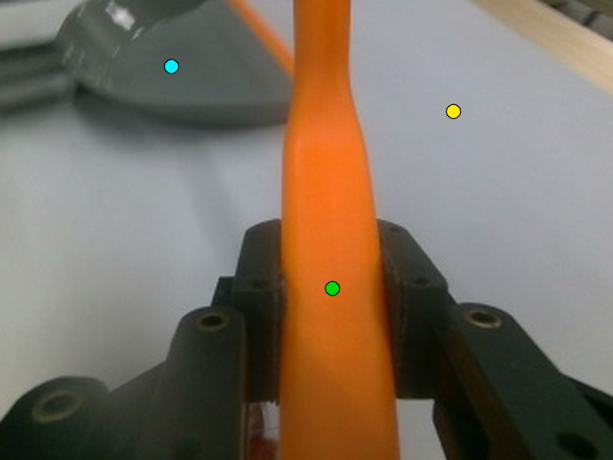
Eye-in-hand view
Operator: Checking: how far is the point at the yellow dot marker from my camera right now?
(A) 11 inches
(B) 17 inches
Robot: (A)
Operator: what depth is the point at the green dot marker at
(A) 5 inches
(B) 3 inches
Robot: (B)
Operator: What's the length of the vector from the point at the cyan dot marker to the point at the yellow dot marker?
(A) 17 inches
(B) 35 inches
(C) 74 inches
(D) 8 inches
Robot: (D)
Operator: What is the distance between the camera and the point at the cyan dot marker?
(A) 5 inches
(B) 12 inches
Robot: (B)
